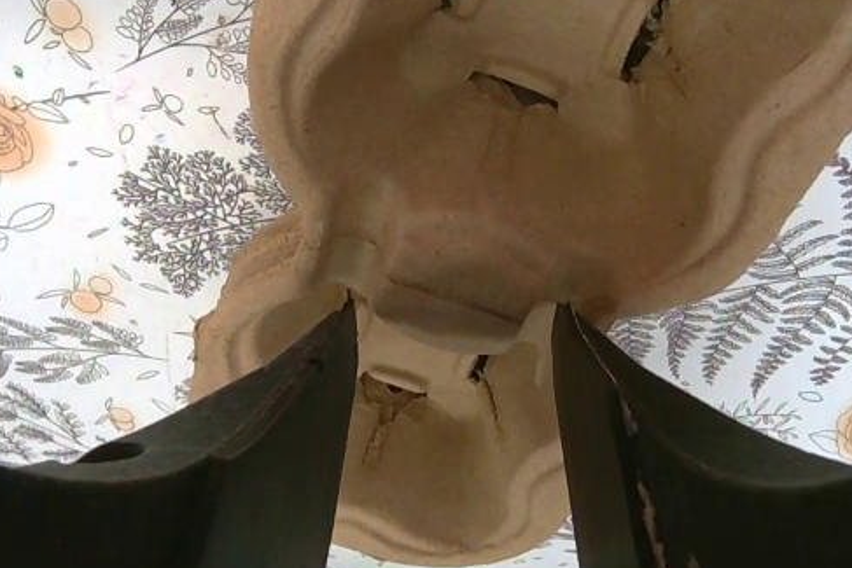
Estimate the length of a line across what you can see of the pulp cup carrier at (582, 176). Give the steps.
True size ≈ 10.2 cm
Edges: (255, 123), (790, 211)
Size in pixels = √((790 − 255)² + (211 − 123)²) = 542 px
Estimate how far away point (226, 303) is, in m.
0.157
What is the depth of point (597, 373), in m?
0.106
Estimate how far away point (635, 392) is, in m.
0.097
